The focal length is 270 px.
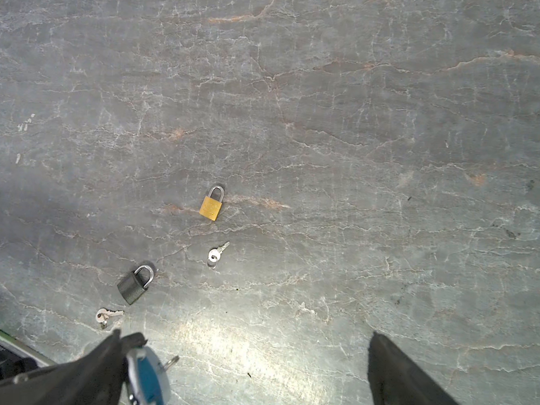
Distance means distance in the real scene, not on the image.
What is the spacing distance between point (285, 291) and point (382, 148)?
206 mm

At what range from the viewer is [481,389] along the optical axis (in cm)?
32.2

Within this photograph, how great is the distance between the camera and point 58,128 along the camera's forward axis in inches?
15.75

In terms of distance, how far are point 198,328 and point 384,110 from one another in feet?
1.16

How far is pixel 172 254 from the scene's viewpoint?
0.36 metres

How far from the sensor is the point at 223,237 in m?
0.36

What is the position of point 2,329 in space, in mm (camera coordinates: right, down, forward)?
(-396, 175, 375)

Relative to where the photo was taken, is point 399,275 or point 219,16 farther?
point 219,16

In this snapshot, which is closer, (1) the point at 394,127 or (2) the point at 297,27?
(1) the point at 394,127

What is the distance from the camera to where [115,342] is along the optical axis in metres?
0.10

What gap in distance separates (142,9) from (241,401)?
1.783 ft

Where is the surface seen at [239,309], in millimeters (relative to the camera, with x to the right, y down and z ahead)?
(-41, 127, 350)

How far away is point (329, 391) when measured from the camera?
333 millimetres

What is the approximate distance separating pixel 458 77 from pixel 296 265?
0.965ft

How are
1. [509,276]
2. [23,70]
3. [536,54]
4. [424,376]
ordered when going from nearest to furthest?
1. [424,376]
2. [509,276]
3. [536,54]
4. [23,70]

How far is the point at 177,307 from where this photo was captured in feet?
1.17

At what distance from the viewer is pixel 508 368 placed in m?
0.32

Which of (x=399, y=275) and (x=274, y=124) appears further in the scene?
(x=274, y=124)

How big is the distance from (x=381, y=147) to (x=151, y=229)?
32.0 cm

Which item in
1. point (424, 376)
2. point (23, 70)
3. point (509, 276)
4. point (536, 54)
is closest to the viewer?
point (424, 376)

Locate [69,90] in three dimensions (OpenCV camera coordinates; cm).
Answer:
(-32.2, -16.8, 40.5)

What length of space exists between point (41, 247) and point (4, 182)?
12.6 centimetres

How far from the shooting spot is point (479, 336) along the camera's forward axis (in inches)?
12.86
